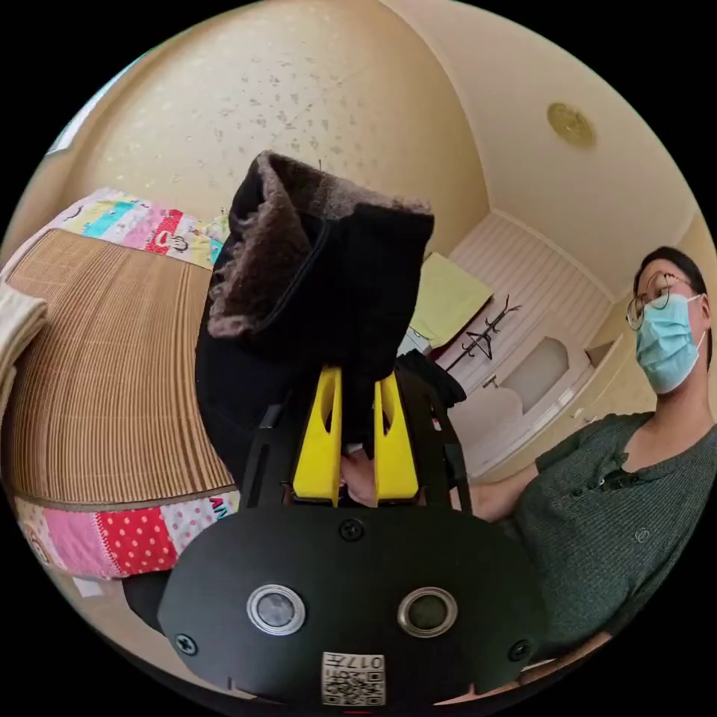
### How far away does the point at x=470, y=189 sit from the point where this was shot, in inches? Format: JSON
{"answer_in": 80.2}

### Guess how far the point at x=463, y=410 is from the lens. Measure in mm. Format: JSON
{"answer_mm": 2454}

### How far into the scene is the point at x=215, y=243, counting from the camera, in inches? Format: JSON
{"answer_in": 39.5}

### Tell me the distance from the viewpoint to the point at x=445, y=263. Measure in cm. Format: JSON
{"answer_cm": 257.5}

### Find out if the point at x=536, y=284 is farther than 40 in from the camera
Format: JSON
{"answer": true}

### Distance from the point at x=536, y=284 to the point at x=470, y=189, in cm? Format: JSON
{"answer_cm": 158.2}

